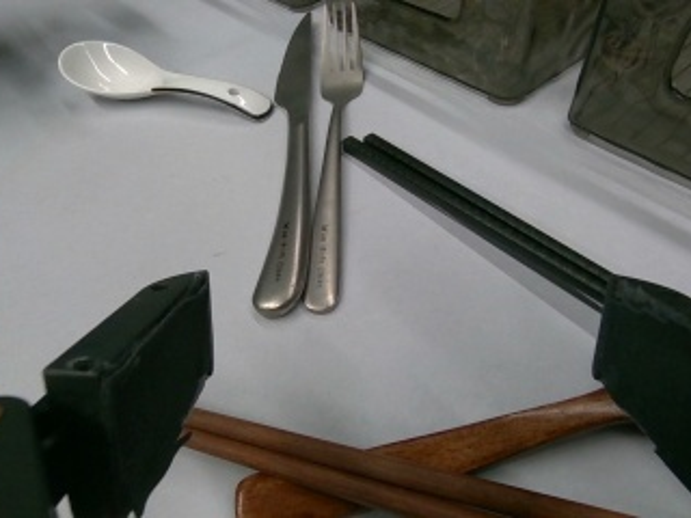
**nearer the camera? the steel knife at pixel (290, 216) or the wooden spoon at pixel (502, 430)
Reply in plain English.**
Of the steel knife at pixel (290, 216) and the wooden spoon at pixel (502, 430), nearest the camera position is the wooden spoon.

**Tell me the distance from the viewpoint to the spot at (465, 383). Reply in plain English.**
The camera sees the spot at (465, 383) at a depth of 14.0 centimeters.

**Could you work out the distance between the wooden spoon at pixel (502, 430) and the steel knife at pixel (290, 216)? Reply in plain English.**
The distance from the wooden spoon at pixel (502, 430) to the steel knife at pixel (290, 216) is 11.1 centimeters.

**How far is the spot at (445, 290) from where the picture was taken? Reply in plain English.**
The distance between the lens and the spot at (445, 290) is 16.2 centimeters.

**Which is nearest the camera out of the spot at (357, 152) and the spot at (331, 33)? Reply in plain English.**
From the camera's viewpoint, the closer of the spot at (357, 152) and the spot at (331, 33) is the spot at (357, 152).

**how far is the spot at (331, 33) from the spot at (357, 152) in real life
Reply in plain English.**
The spot at (331, 33) lies at a distance from the spot at (357, 152) of about 12.6 centimeters.

**How far away does the spot at (549, 301) sit from the point where this was shot? Reply in plain English.**
From the lens, the spot at (549, 301) is about 15.4 centimeters away.

